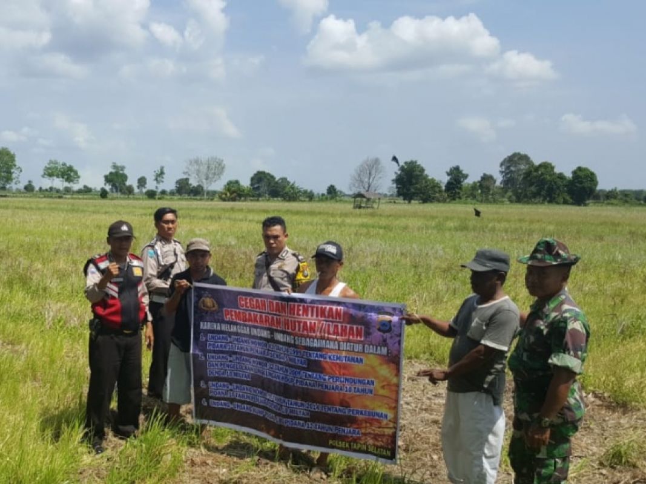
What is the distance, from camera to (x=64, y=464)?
3.79m

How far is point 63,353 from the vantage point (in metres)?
6.38

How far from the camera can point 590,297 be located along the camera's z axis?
11.2 meters

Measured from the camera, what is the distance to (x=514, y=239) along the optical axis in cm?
2427

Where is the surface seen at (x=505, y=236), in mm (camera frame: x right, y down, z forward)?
(8639, -270, 25891)

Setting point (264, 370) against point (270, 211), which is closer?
point (264, 370)

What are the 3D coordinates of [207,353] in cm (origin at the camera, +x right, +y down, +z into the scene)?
(-95, 92, 455)

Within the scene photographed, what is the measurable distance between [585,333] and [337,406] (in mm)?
1825

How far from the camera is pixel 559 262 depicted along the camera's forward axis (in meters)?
3.18

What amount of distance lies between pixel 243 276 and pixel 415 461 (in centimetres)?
801

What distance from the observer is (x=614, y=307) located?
10164 mm

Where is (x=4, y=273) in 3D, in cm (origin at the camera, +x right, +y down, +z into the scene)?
(-648, 64, 1136)

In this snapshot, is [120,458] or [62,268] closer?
[120,458]

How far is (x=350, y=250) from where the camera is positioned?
1802 centimetres

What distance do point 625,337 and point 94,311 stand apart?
734cm

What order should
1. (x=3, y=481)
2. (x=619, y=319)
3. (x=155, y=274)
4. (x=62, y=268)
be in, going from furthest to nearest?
(x=62, y=268) → (x=619, y=319) → (x=155, y=274) → (x=3, y=481)

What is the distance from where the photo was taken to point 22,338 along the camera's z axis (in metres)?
6.88

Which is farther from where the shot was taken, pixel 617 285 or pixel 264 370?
pixel 617 285

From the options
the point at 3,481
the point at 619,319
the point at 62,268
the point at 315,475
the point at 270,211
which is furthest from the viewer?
the point at 270,211

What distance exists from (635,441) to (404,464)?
80.9 inches

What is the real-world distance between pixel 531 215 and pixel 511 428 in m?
48.2

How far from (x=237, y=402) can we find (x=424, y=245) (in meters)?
16.4

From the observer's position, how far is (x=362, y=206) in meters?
69.3
